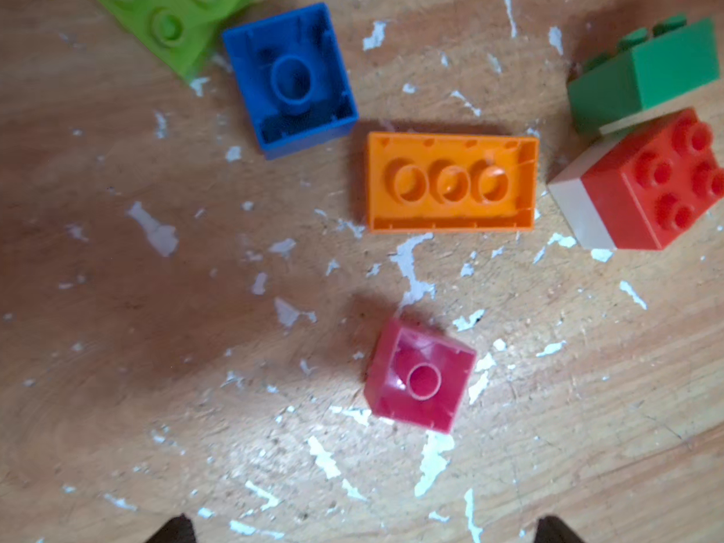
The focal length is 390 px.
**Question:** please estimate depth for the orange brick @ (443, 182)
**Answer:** approximately 14.5 cm

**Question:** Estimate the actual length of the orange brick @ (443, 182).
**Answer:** approximately 6.4 cm

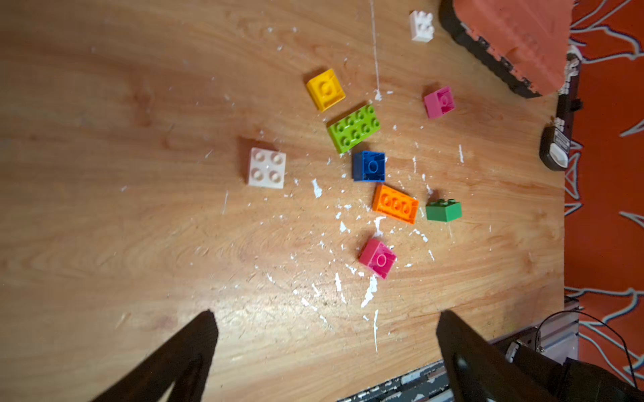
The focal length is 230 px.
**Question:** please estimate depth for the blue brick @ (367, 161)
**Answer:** approximately 27.0 cm

